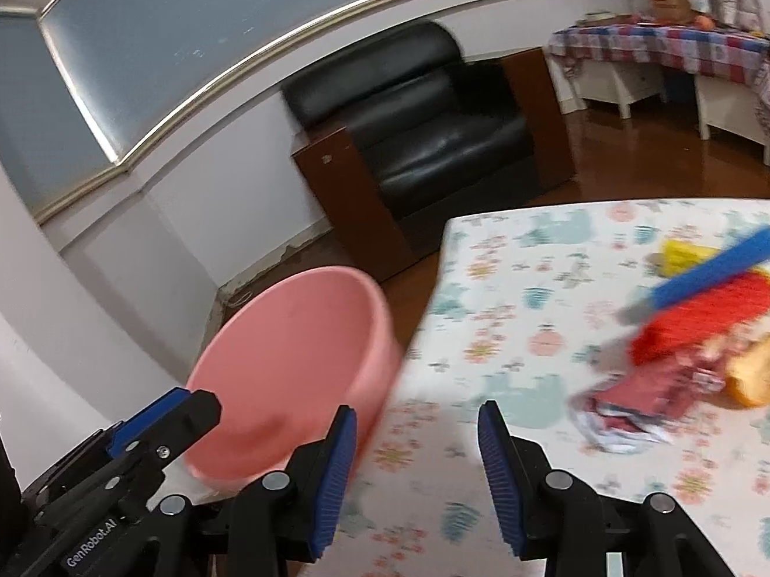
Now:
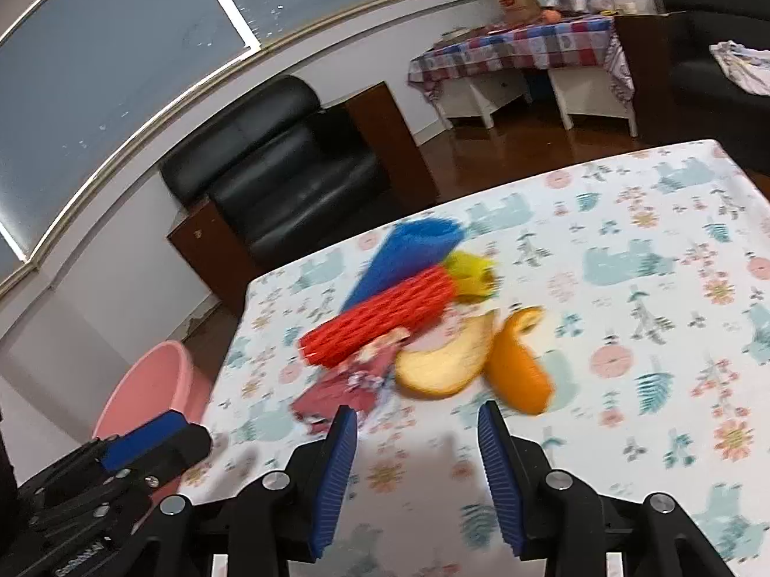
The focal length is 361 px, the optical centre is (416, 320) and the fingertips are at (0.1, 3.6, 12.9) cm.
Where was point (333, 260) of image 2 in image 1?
[578, 221]
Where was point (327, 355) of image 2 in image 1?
[677, 341]
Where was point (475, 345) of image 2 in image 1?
out of view
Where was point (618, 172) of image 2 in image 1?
out of view
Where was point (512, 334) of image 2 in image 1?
out of view
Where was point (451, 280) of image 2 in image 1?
out of view
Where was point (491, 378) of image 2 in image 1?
out of view
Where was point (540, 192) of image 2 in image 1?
out of view
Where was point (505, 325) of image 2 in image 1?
out of view
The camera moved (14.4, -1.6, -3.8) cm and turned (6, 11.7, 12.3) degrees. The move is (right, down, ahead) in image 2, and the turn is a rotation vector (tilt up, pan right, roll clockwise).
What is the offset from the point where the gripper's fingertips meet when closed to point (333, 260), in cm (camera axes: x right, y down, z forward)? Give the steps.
Same point in image 1: (578, 221)
Lens distortion: too large to triangulate
Depth ≈ 34.8 cm
Right of the camera ≈ -8.2 cm
Down from the camera ≈ -6.0 cm
From the fingertips = (right, down, depth) − fingertips = (-8.2, -6.0, 34.8) − (0.1, 3.6, 12.9) = (-8.3, -9.6, 21.9) cm
Between the fingers? no
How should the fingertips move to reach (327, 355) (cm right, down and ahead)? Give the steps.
Same point in image 1: (677, 341)
Lens distortion: too large to triangulate
Depth ≈ 19.5 cm
Right of the camera = (x − centre x) × depth / focal length = (327 − 416) × 19.5 / 361 = -4.8 cm
Down from the camera = (y − centre y) × depth / focal length = (355 − 320) × 19.5 / 361 = 1.9 cm
From the fingertips = (right, down, depth) − fingertips = (-4.8, 1.9, 19.5) − (0.1, 3.6, 12.9) = (-4.9, -1.7, 6.6) cm
Between the fingers? no
